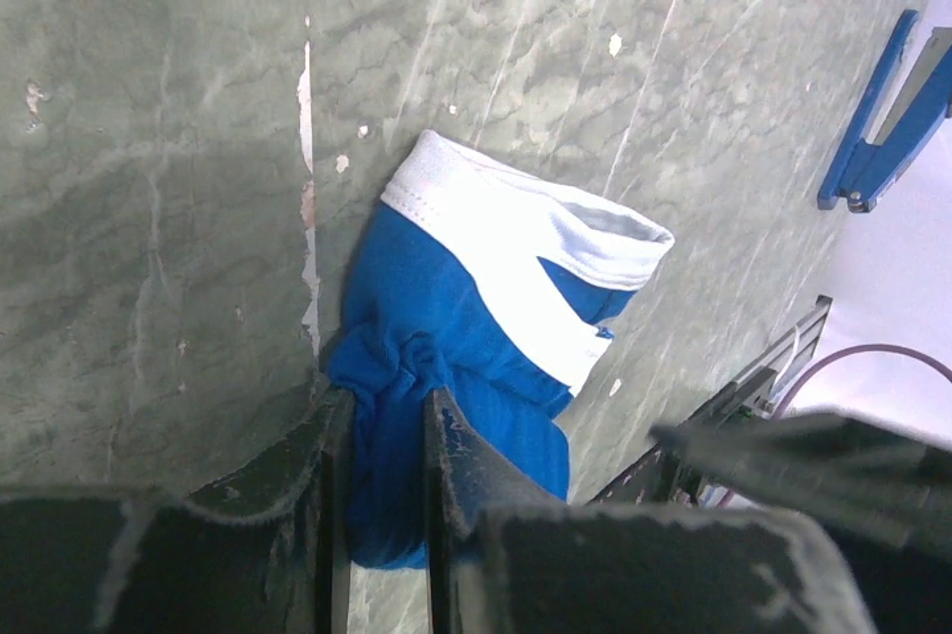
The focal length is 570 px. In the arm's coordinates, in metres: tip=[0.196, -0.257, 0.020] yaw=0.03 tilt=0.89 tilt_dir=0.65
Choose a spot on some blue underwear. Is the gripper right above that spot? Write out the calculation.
Blue underwear: at (454, 311)
Spot straight below the gripper: (366, 372)
Gap right in the picture: about 0.009 m
Gap up in the picture: about 0.023 m
Picture right, in the arm's axes = (cos(yaw), sin(yaw)) = (cos(0.03), sin(0.03)) = (1.000, 0.030)
Picture up, in the arm's axes = (-sin(yaw), cos(yaw)) = (-0.030, 1.000)
Move = gap right * picture right + gap up * picture up = 0.009 * (1.000, 0.030) + 0.023 * (-0.030, 1.000) = (0.008, 0.023) m
Target = tip + move = (0.196, -0.257) + (0.008, 0.023) = (0.204, -0.234) m
Length of the move = sqrt(0.008^2 + 0.023^2) = 0.024 m
Lined up (within 0.02 m)? 0.024 >= 0.02, so no
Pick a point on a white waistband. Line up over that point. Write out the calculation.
White waistband: at (518, 225)
Spot straight below the gripper: (366, 372)
Gap right in the picture: about 0.038 m
Gap up in the picture: about 0.038 m
Picture right, in the arm's axes = (cos(yaw), sin(yaw)) = (cos(0.03), sin(0.03)) = (1.000, 0.030)
Picture up, in the arm's axes = (-sin(yaw), cos(yaw)) = (-0.030, 1.000)
Move = gap right * picture right + gap up * picture up = 0.038 * (1.000, 0.030) + 0.038 * (-0.030, 1.000) = (0.037, 0.039) m
Target = tip + move = (0.196, -0.257) + (0.037, 0.039) = (0.233, -0.218) m
Length of the move = sqrt(0.037^2 + 0.039^2) = 0.054 m
Lined up before the move (within 0.02 m)? 0.054 >= 0.02, so no
